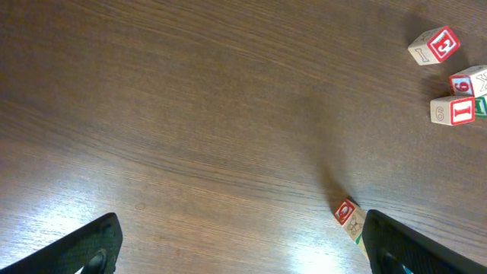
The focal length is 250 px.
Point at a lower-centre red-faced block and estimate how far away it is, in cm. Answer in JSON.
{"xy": [452, 109], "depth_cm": 29.2}
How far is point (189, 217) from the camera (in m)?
0.335
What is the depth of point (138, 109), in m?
0.303
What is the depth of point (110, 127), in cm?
30.5
